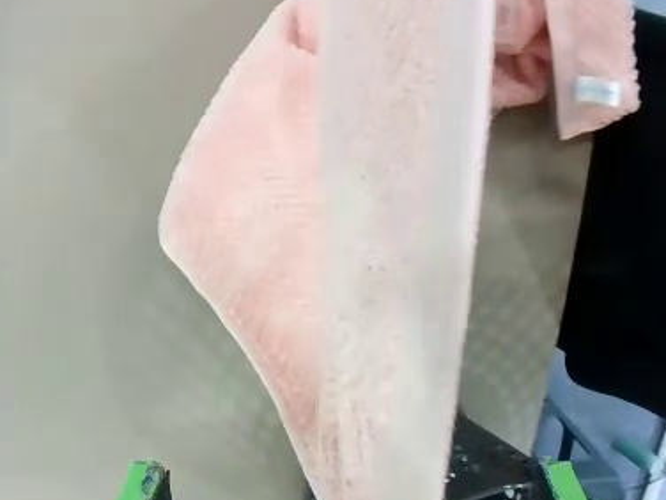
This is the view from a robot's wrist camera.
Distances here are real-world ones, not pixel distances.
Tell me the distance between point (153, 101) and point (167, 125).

~2.2 centimetres.

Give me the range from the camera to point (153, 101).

~48.7 centimetres.

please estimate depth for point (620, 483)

~128.6 centimetres.

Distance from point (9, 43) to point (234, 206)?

~22.9 centimetres.

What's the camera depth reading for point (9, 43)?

~44.9 centimetres.

